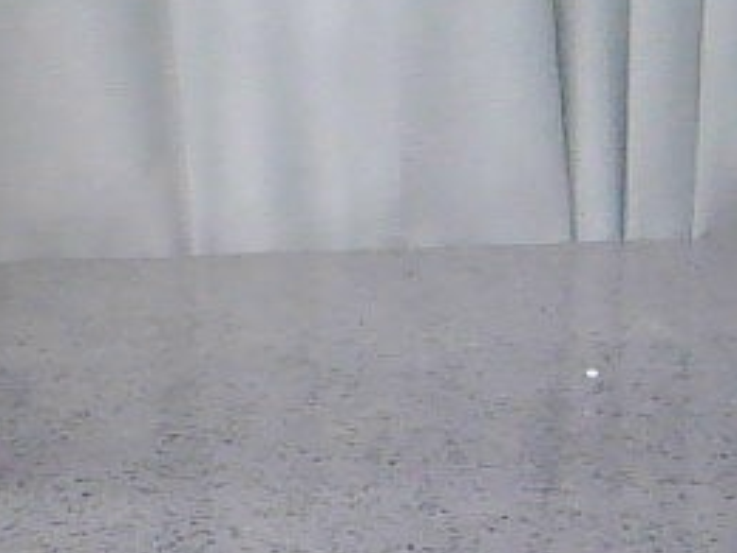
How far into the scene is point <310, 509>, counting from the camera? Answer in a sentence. Seen from the camera, point <310, 509> lies at a depth of 410 millimetres.
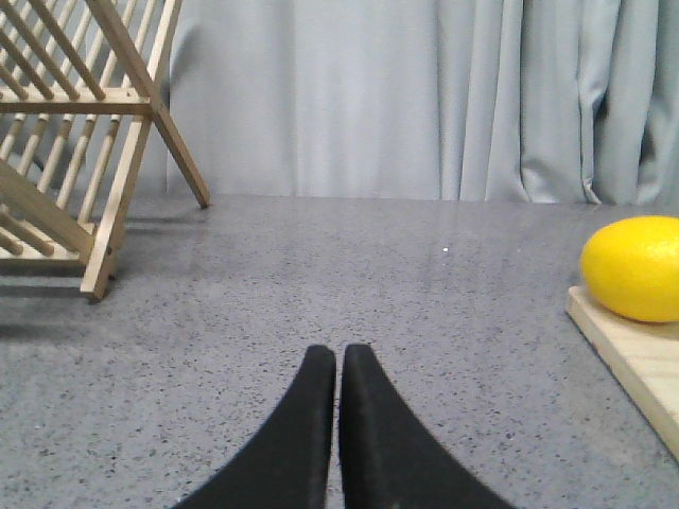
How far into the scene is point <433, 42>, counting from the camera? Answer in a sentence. Seen from the camera, point <433, 42> lies at a depth of 650 millimetres.
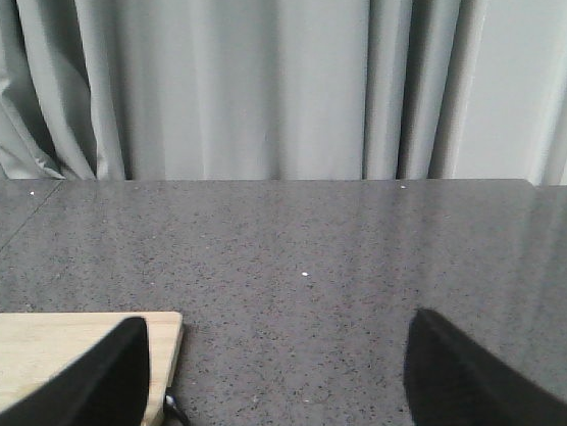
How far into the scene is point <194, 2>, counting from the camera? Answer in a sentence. Seen from the camera, point <194, 2> lies at a depth of 623 millimetres.
